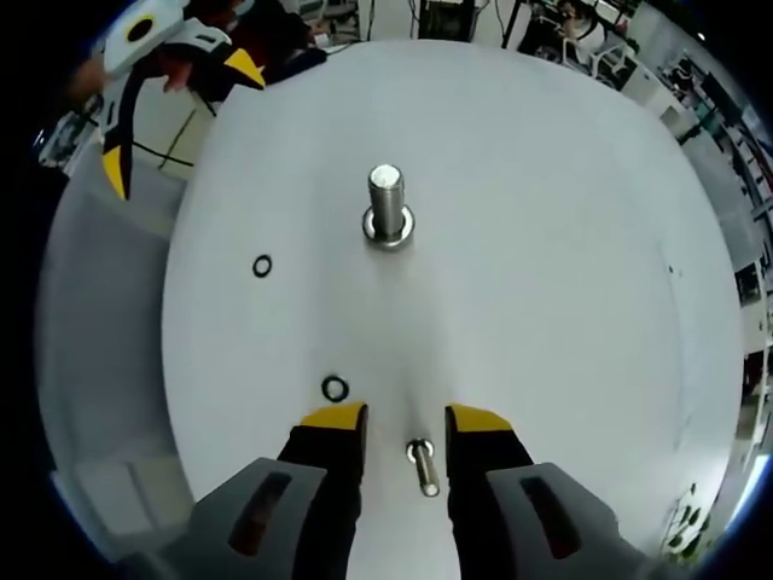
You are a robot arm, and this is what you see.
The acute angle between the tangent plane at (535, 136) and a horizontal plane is 0 deg.
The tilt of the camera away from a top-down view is 15 deg.
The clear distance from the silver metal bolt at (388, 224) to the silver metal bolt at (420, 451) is 12.7 cm.
